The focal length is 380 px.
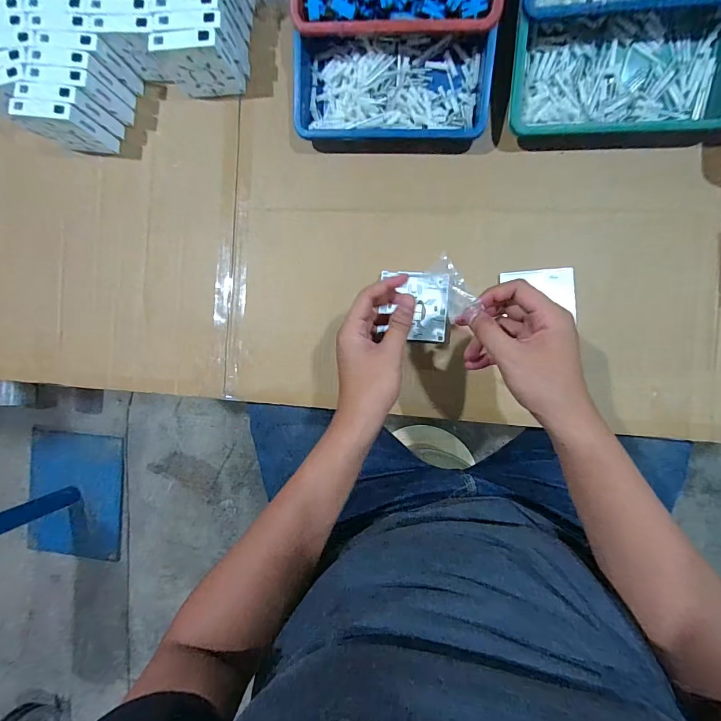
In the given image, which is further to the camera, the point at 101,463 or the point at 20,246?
the point at 101,463

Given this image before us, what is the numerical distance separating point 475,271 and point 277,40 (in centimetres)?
41.6

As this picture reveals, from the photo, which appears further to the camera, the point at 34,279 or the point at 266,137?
the point at 34,279

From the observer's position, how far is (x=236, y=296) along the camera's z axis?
0.55m

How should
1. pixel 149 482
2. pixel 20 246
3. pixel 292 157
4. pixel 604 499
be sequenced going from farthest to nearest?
pixel 149 482 → pixel 20 246 → pixel 292 157 → pixel 604 499

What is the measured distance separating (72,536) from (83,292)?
4.216 ft

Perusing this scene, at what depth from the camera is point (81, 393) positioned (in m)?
1.37

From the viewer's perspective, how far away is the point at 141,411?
1.39 meters

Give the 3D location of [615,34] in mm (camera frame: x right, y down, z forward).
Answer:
(288, -368, 433)

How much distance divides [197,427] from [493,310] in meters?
1.23

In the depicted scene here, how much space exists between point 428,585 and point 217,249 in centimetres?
49.0

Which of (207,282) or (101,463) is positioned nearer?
(207,282)

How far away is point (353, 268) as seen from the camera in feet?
1.69

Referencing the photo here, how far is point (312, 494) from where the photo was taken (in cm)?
36.3

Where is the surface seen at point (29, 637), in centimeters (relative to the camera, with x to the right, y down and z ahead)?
(-129.0, 107.9, 149.2)

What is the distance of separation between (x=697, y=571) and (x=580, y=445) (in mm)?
130

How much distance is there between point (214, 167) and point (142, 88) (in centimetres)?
16.3

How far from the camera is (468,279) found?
50.1cm

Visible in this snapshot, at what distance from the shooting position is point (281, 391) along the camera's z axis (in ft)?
1.75

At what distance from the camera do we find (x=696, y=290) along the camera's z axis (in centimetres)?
45.5

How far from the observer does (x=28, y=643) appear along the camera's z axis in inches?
59.07

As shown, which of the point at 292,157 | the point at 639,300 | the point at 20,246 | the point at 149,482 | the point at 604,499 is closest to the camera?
the point at 604,499

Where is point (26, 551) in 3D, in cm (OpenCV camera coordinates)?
(-126.5, 72.4, 145.3)
